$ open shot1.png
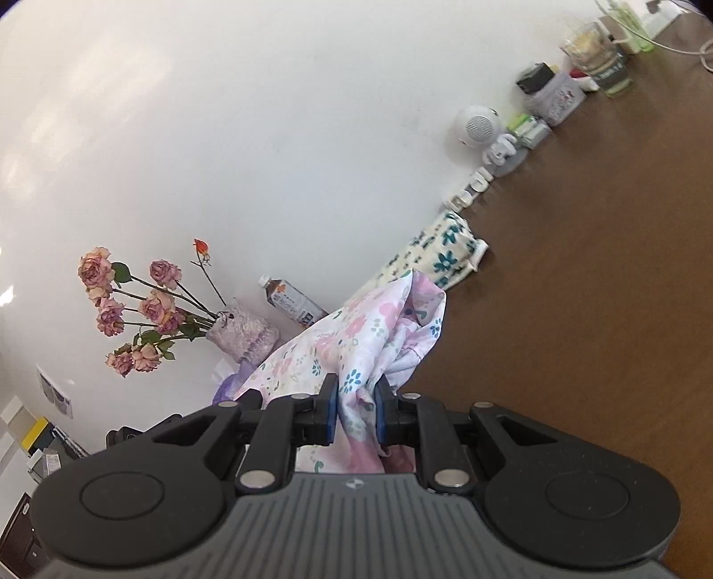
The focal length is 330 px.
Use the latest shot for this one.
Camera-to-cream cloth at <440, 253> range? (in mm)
419 mm
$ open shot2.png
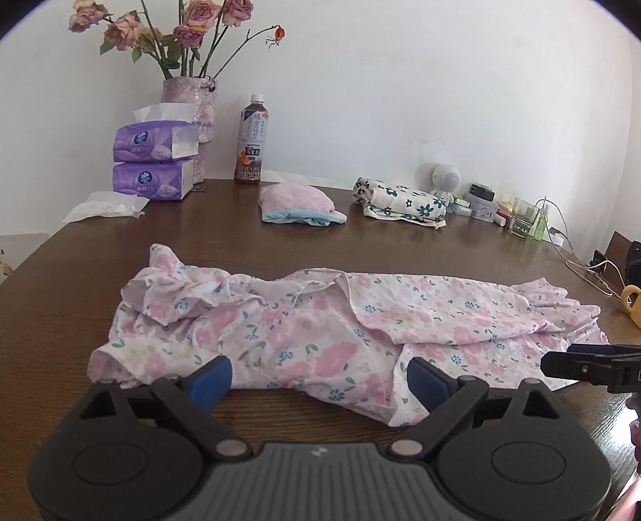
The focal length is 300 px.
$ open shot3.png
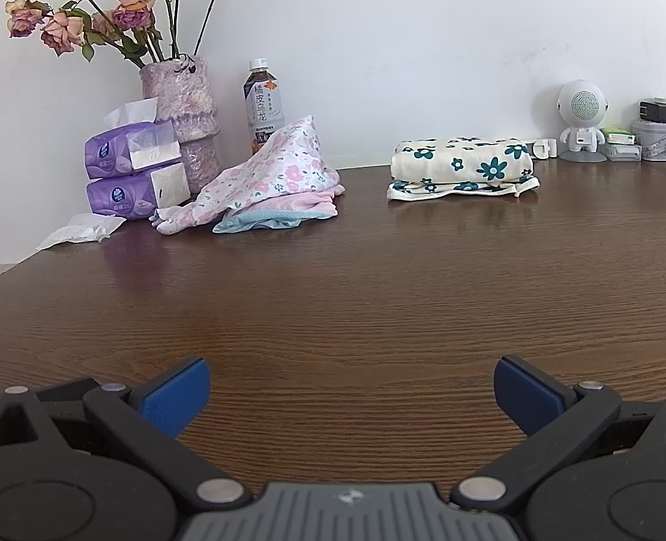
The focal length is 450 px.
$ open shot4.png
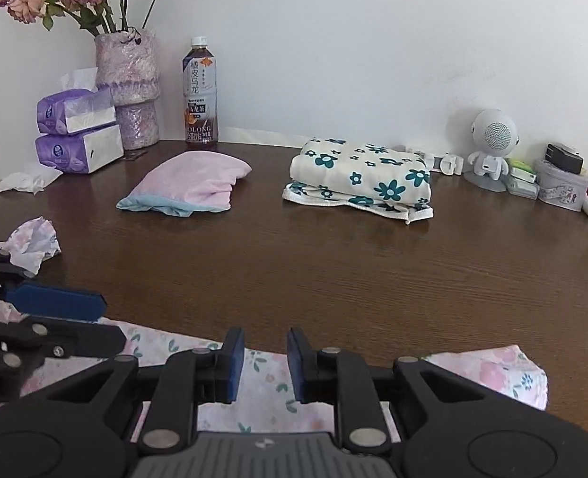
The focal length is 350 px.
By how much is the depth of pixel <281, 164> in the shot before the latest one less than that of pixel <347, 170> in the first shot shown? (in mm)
104 mm
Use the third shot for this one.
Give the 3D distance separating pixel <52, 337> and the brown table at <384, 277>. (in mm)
277 mm
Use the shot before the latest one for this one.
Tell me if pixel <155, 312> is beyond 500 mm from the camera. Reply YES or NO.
NO
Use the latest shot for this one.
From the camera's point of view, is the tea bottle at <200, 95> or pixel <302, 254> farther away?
The tea bottle at <200, 95>
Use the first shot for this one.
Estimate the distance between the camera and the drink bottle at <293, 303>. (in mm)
719 mm
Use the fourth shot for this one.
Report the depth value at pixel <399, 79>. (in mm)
559 mm
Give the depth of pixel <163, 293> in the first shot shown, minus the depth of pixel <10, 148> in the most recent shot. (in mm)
-230 mm
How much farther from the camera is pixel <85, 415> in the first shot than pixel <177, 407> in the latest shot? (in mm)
1402 mm
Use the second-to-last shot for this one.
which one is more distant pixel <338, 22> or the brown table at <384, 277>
Pixel <338, 22>
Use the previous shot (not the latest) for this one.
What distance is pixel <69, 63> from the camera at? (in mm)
815 mm
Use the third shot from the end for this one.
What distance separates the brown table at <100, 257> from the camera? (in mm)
271 mm
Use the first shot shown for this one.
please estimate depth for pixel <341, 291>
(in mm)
764 mm
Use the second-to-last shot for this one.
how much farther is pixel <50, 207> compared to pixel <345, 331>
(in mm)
711 mm
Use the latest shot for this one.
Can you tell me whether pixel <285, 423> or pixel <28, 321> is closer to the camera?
Pixel <28, 321>
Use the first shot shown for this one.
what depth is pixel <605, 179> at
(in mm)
266 mm
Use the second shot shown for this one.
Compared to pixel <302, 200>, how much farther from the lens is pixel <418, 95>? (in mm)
202 mm
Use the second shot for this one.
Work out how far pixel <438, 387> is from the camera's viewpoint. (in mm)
104 mm
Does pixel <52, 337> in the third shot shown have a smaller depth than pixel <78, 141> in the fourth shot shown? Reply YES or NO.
YES
